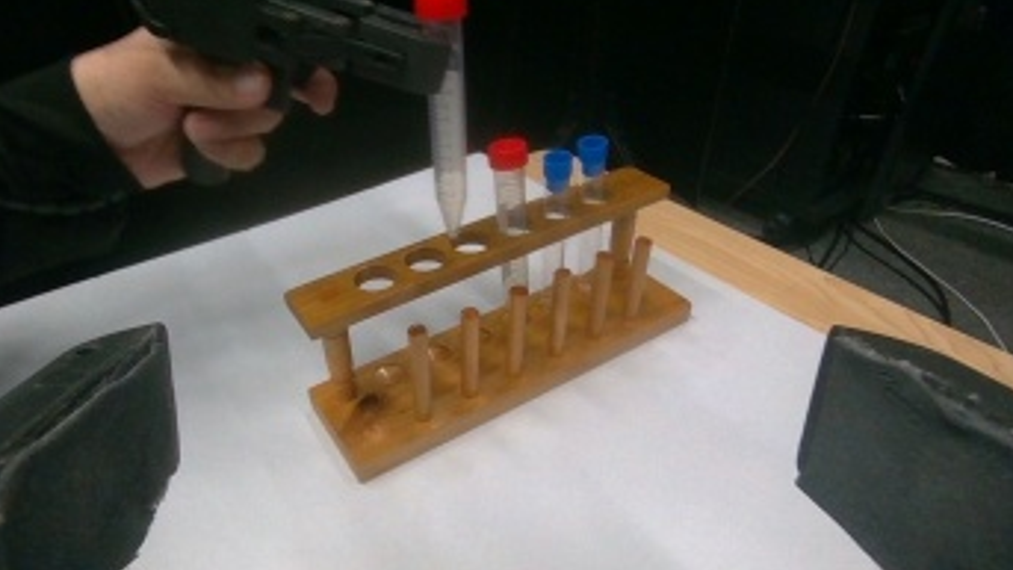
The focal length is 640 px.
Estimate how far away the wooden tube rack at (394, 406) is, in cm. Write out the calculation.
Real span ≈ 21.0 cm
Opposite edges: (311, 391), (646, 267)
Apparent span = sqrt((646 - 311)^2 + (391 - 267)^2) = 357 px
Distance = focal length * real span / apparent span = 640 * 21.0 / 357 = 37.6 cm
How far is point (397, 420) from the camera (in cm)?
34.6
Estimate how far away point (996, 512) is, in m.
0.064
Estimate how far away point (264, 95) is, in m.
0.288
